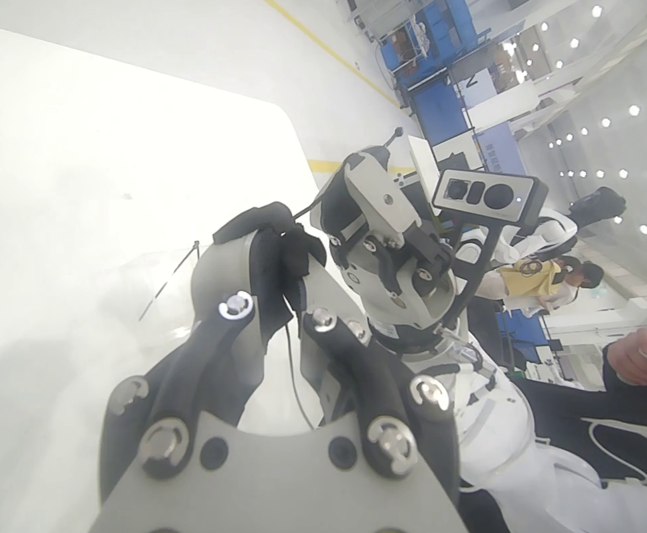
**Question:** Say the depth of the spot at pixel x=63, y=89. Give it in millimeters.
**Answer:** 277 millimeters

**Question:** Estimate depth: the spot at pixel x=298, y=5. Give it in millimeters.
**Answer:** 2789 millimeters

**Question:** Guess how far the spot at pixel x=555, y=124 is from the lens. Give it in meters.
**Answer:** 7.064 meters

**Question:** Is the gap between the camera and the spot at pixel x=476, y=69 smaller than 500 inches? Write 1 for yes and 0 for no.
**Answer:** 1

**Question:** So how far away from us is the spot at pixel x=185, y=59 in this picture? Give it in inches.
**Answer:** 54.8 inches

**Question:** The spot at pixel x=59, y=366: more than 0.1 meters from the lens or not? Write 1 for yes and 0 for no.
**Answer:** 1

